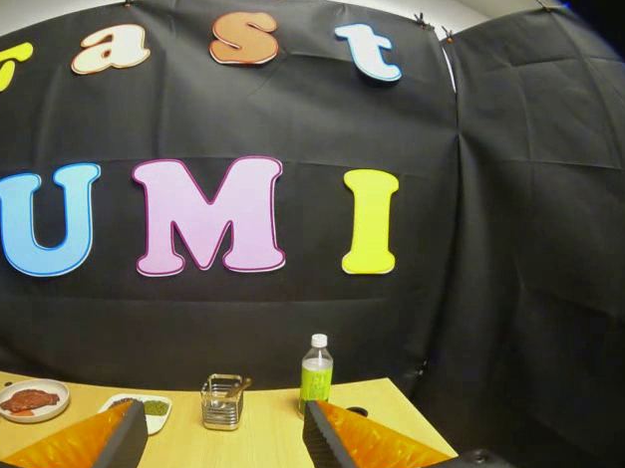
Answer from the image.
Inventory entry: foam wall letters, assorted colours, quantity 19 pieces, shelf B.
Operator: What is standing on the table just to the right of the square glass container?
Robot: It is a clear plastic bottle with a white cap and a green label.
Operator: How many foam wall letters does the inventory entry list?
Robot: The entry lists 19 pieces.
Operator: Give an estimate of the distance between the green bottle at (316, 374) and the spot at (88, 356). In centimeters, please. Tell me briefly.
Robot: Close to 60.8 cm.
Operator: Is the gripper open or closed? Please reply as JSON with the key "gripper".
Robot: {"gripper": "open"}
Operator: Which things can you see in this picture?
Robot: There are colourful letters on a black backdrop, and a wooden table with a plate of brownish-red food, a white dish with dark and green contents, a glass container, a bottle and the orange and black gripper fingers.
